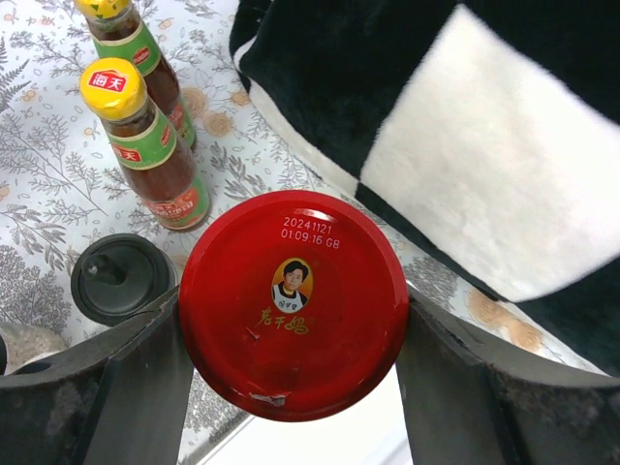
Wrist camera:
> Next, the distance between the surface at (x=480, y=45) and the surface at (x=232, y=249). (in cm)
18.6 centimeters
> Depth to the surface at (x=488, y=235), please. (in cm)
27.6 centimeters
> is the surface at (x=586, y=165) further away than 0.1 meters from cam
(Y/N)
Y
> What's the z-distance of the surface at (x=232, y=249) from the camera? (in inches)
4.7 inches
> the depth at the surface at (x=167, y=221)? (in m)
0.355 meters
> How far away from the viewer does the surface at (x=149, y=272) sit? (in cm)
26.6 centimeters
